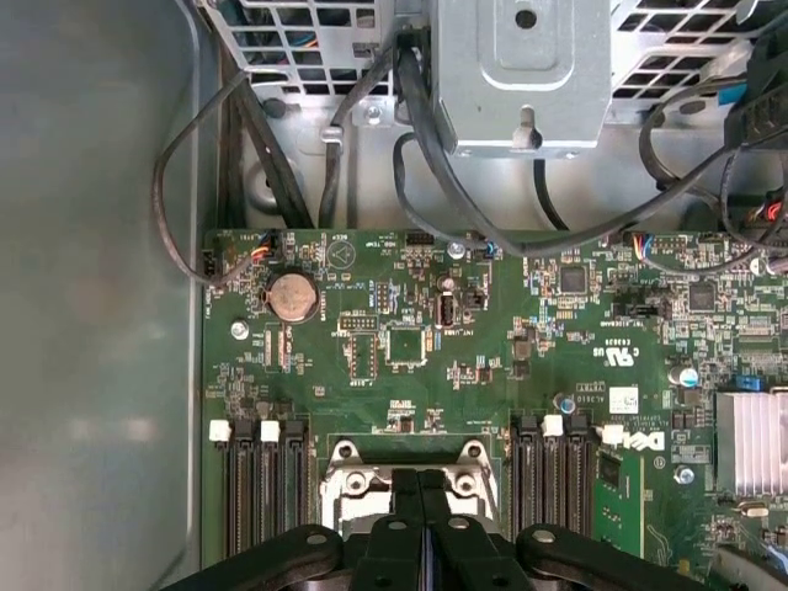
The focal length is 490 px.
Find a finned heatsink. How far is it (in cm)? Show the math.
Location: (751, 443)
Edges: (751, 393), (751, 498)
Apparent size = 498 − 393 = 105 px
Physical size ≈ 4.4 cm
Depth = focal length × physical size / apparent size = 490 × 4.4 / 105 = 20.5 cm
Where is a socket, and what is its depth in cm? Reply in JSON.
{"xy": [356, 483], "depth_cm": 20.5}
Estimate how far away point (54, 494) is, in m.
0.122
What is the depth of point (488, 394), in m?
0.213
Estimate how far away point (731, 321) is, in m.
0.215
